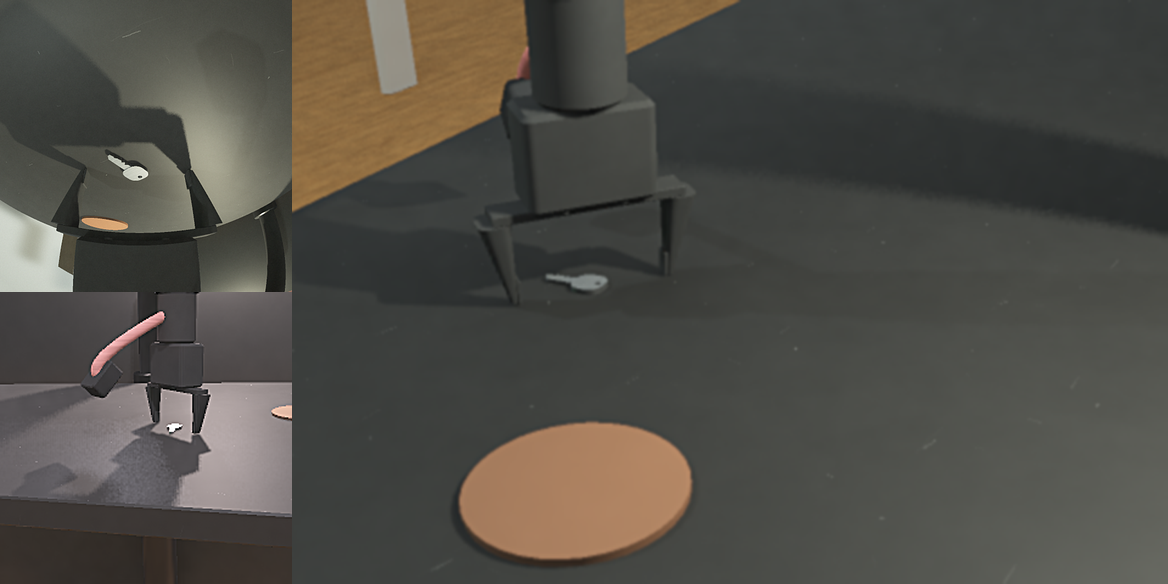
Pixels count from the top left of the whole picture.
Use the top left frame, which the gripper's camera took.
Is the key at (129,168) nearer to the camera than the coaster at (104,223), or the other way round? Comparing the coaster at (104,223) with the key at (129,168), the nearer to the camera is the key.
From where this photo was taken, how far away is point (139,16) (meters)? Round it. The depth of point (139,16) is 0.04 meters.
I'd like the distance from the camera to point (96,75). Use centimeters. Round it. The z-distance from the camera to point (96,75) is 6 centimeters.
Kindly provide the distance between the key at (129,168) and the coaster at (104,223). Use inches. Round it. The coaster at (104,223) lies at a distance from the key at (129,168) of about 8 inches.
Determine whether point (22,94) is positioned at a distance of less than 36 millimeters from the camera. no
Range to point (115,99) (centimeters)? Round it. From the viewpoint of this photo, point (115,99) is 7 centimeters away.
